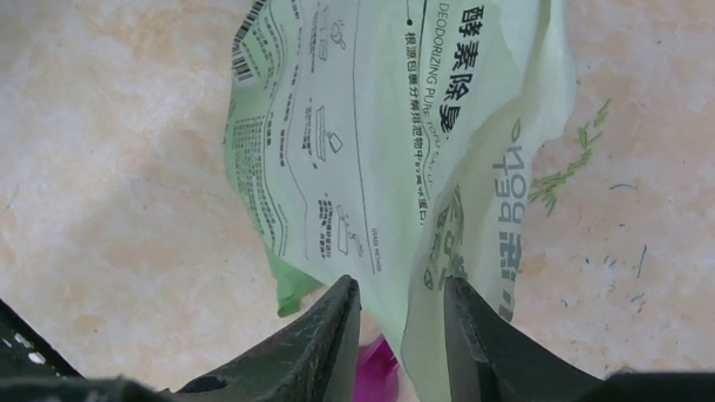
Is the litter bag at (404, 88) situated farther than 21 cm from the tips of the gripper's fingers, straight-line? nope
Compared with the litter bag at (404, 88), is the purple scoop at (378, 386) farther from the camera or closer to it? farther
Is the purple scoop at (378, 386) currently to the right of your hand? nope
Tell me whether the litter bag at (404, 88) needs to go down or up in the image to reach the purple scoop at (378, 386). down
